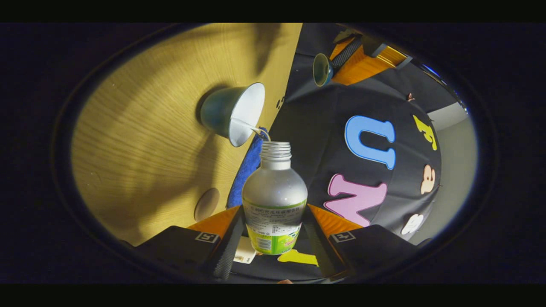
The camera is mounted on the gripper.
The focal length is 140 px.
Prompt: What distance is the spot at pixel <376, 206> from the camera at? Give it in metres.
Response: The estimated depth of the spot at pixel <376, 206> from the camera is 0.434 m.

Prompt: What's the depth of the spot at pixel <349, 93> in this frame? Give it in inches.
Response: Looking through the camera, the spot at pixel <349, 93> is about 18.8 in away.

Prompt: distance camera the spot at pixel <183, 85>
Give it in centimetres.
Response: The distance between the lens and the spot at pixel <183, 85> is 7.3 cm.

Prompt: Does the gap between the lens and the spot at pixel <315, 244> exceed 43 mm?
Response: Yes.

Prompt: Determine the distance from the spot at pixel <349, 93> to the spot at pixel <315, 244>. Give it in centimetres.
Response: Between the spot at pixel <349, 93> and the spot at pixel <315, 244>, the distance is 64.6 cm.

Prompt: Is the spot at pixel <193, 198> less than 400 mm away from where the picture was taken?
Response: Yes.

